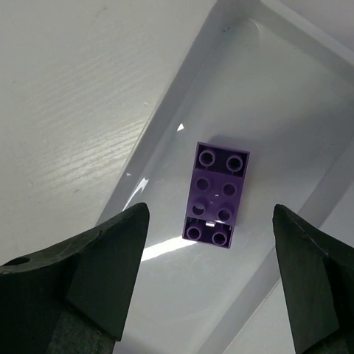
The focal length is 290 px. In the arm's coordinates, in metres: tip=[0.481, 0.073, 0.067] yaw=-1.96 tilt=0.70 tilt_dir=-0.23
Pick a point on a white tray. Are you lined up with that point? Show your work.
White tray: at (171, 125)
Going straight down, the gripper lands at: (215, 199)
Offset right in the image ≈ -0.031 m
Offset up in the image ≈ 0.042 m
Image right, in the arm's axes = (cos(yaw), sin(yaw)) = (cos(-1.96), sin(-1.96)) = (-0.379, -0.925)
Image up, in the arm's axes = (-sin(yaw), cos(yaw)) = (0.925, -0.379)
Move = offset right × image right + offset up × image up = -0.031 × (-0.379, -0.925) + 0.042 × (0.925, -0.379) = (0.051, 0.013) m
New position = tip + move = (0.481, 0.073) + (0.051, 0.013) = (0.532, 0.086) m
Length of the move = √(0.051² + 0.013²) = 0.053 m
Lined up (within 0.02 m)? 0.053 ≥ 0.02, so no
